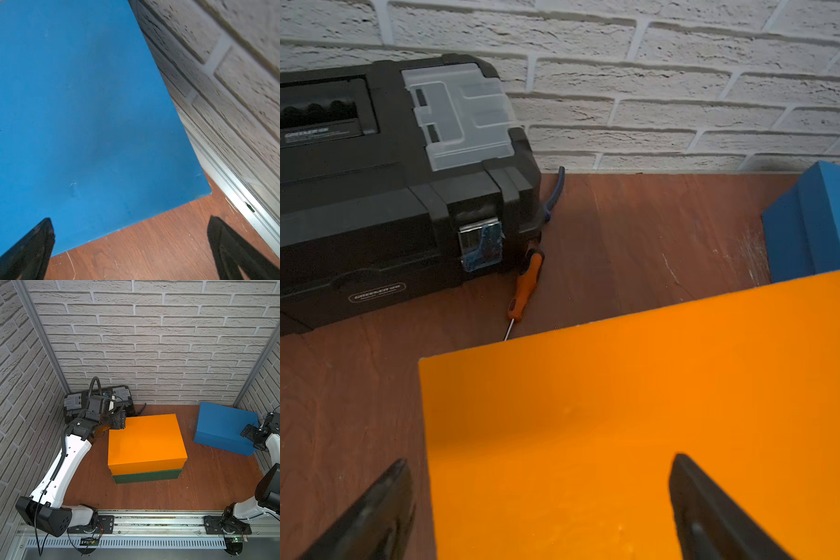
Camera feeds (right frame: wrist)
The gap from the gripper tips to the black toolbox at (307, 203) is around 27.6 cm.
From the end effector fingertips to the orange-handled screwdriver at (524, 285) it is 33.4 cm.
